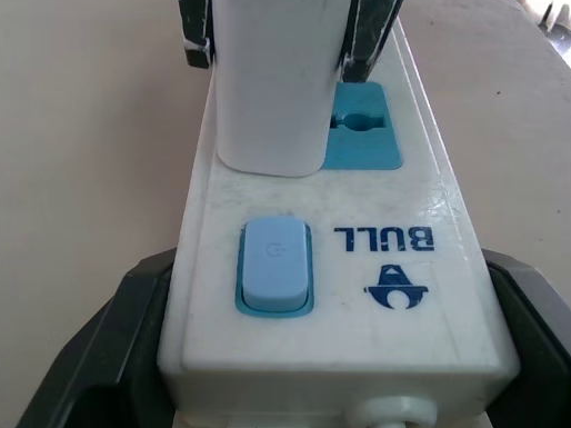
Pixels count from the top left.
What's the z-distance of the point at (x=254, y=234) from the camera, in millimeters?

78 millimeters.

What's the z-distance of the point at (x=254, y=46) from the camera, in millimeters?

74 millimeters.

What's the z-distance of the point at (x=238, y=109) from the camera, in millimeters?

85 millimeters.

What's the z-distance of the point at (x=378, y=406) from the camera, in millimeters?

73 millimeters.

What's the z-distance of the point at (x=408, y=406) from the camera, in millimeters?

72 millimeters.

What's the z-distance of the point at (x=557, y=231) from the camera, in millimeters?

128 millimeters.

